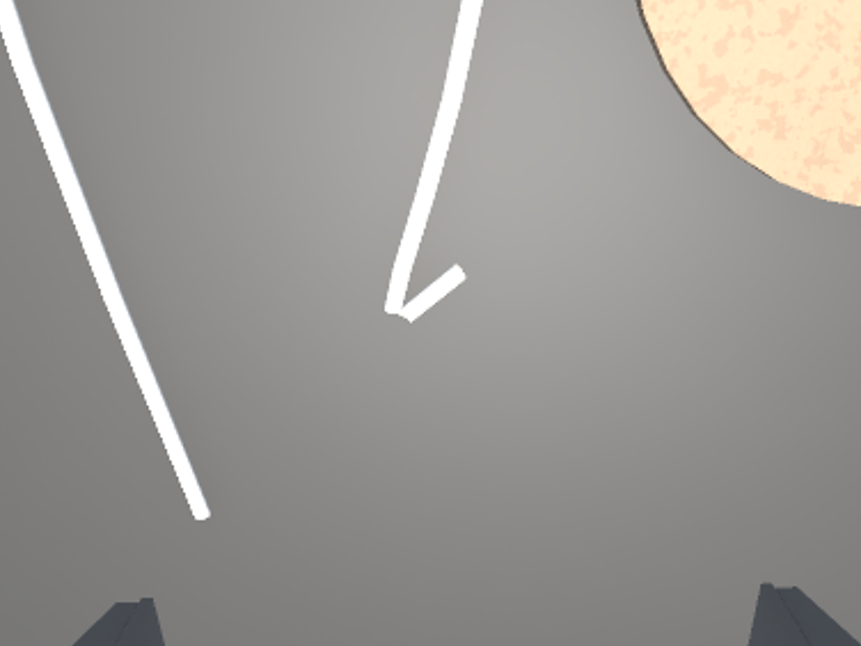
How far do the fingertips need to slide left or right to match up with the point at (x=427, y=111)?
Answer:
5 millimeters to the left
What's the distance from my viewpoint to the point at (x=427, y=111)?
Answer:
about 127 millimeters
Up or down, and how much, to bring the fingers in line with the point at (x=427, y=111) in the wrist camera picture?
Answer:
68 millimeters up
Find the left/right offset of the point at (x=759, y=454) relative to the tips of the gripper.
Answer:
63 millimeters to the right
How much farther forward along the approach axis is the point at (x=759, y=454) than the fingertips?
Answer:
about 47 millimeters
